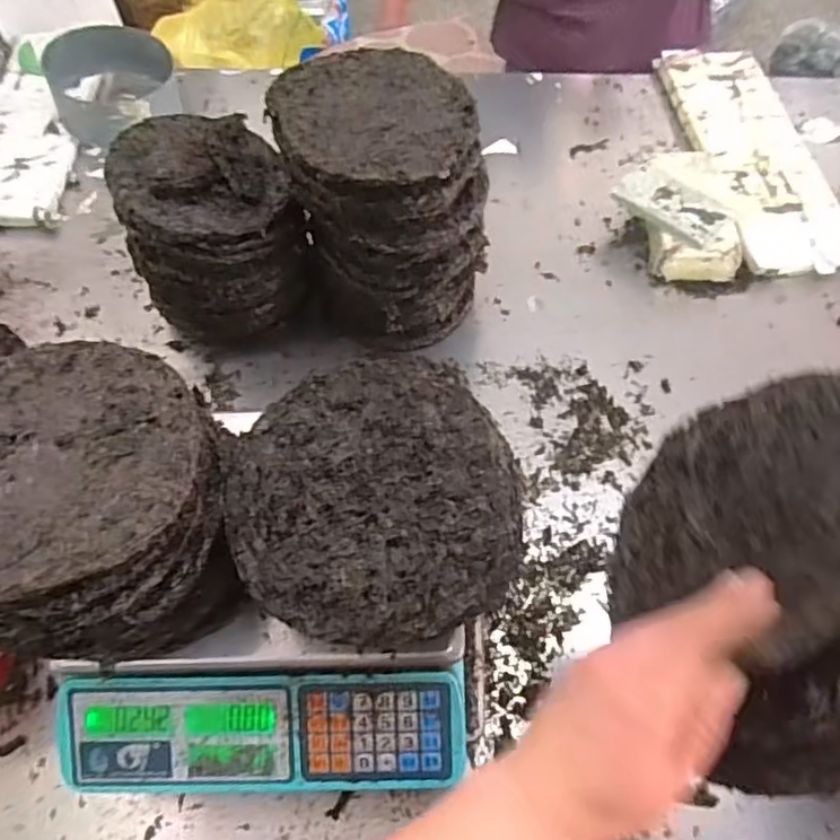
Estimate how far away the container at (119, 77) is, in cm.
106.5
